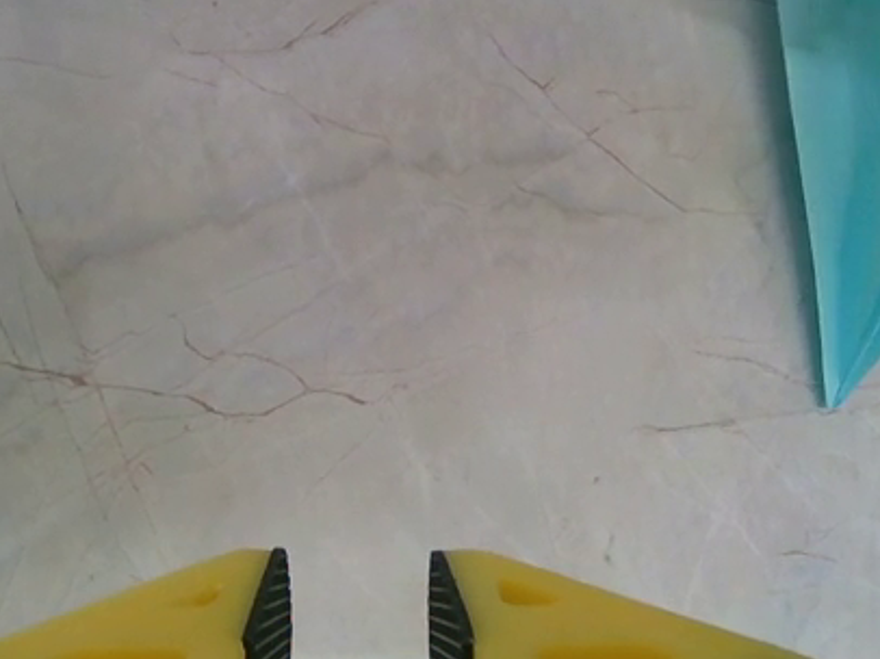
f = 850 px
Is the gripper to the left of the plane at column 863, row 74 in the image? Return a boolean. Answer: True
Check the wrist cam and decide if the hand goes up or down to aim at the plane at column 863, row 74. Answer: Up, in its own frame.
